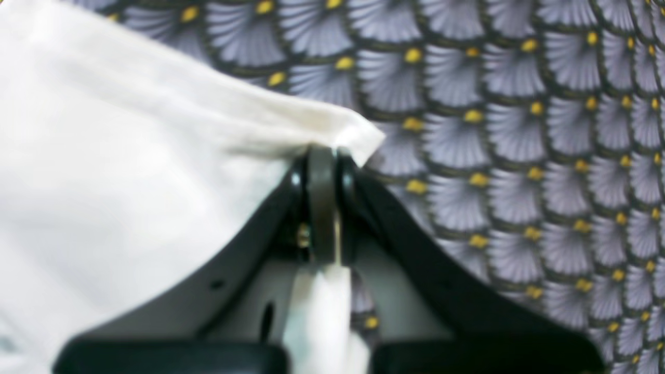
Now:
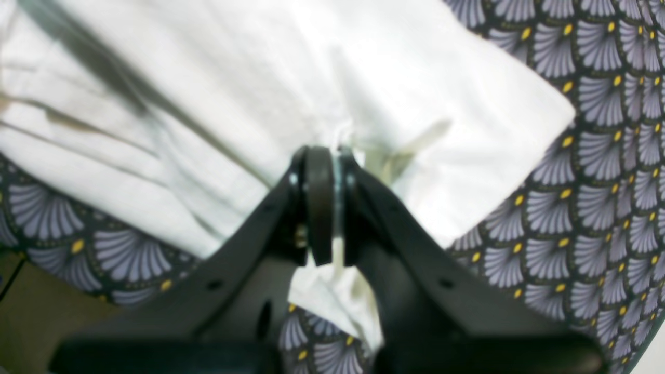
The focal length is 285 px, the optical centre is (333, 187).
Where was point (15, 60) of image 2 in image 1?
out of view
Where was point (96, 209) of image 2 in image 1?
out of view
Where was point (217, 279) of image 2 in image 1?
on the gripper
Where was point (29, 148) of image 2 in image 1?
out of view
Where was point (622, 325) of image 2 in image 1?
out of view
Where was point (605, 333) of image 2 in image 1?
out of view
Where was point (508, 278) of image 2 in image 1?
out of view
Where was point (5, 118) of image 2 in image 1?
out of view
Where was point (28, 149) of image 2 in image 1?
out of view
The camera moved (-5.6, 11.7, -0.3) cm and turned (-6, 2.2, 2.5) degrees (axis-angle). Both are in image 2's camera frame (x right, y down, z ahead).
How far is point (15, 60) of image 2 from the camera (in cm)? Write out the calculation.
In image 1: out of view, so can't triangulate
Depth ≈ 10.5 cm
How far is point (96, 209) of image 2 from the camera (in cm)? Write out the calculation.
In image 1: out of view, so can't triangulate
Depth ≈ 12.3 cm
